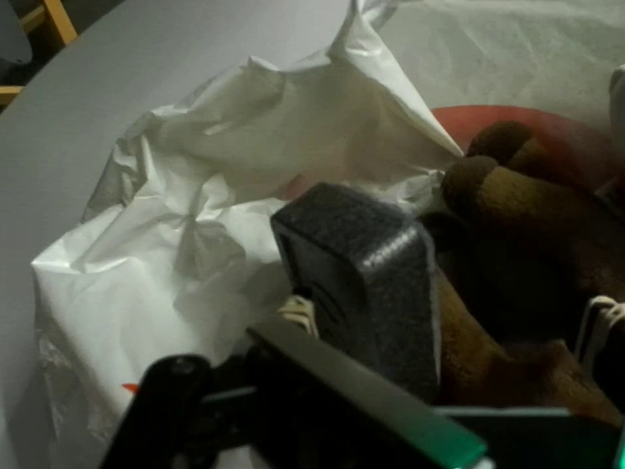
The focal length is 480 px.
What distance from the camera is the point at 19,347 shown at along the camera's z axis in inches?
15.09

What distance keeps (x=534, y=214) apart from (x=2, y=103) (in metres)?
1.79

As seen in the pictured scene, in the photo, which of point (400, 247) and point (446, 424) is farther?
point (400, 247)

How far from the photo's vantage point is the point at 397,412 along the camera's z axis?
0.274 ft

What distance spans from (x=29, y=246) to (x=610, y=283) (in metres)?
0.39

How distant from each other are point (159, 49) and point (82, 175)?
0.11 metres

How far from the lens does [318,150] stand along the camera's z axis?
8.82 inches

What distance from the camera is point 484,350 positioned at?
17.3 cm

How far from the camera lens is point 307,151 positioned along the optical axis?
225 mm

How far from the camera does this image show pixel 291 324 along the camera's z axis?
124 mm

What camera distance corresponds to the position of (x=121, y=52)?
35.5 cm

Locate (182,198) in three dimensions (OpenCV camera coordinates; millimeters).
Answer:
(-62, -17, 235)

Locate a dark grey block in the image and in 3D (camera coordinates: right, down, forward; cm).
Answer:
(390,273), at (2.3, 1.2, 14.0)

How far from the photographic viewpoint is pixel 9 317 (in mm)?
392

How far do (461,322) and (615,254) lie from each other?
59 millimetres

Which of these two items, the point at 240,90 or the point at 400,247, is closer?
the point at 400,247

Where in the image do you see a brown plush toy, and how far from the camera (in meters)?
(540, 208), 0.175 meters

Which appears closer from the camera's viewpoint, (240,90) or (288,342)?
(288,342)

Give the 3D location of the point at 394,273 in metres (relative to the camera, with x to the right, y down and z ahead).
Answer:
(0.025, 0.012, 0.140)
